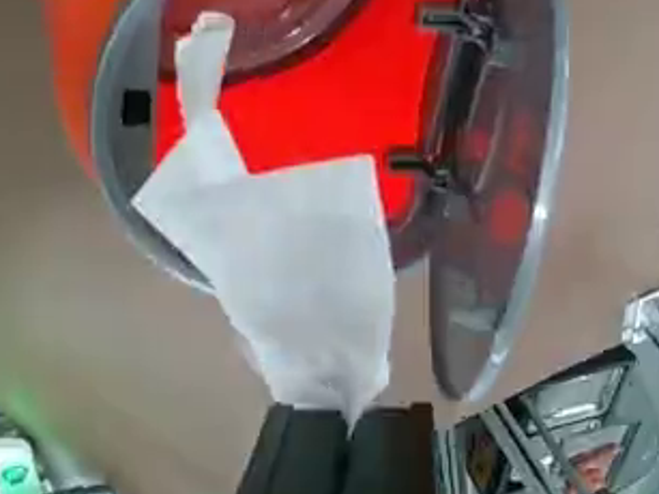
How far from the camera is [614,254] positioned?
718 millimetres

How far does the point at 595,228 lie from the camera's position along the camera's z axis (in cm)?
68.7

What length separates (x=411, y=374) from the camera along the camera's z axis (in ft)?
2.395

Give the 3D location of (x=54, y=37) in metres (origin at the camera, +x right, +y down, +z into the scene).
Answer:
(-0.090, -0.069, 0.277)

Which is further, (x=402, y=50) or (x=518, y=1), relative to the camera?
(x=402, y=50)

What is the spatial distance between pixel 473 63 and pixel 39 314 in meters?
0.374

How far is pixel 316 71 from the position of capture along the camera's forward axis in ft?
1.507

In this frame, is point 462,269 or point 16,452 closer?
point 462,269

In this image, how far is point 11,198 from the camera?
494 millimetres

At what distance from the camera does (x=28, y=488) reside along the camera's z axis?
0.599 m

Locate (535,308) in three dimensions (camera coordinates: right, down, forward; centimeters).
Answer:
(18.4, 5.4, 73.1)

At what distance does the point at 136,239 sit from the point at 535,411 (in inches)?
70.14

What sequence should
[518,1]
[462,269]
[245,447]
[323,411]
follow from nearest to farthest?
[323,411] → [518,1] → [462,269] → [245,447]

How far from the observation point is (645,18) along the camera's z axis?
556 mm

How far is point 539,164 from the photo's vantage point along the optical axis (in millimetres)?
193

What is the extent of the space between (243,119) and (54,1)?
175mm

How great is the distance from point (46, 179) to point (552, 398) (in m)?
1.641
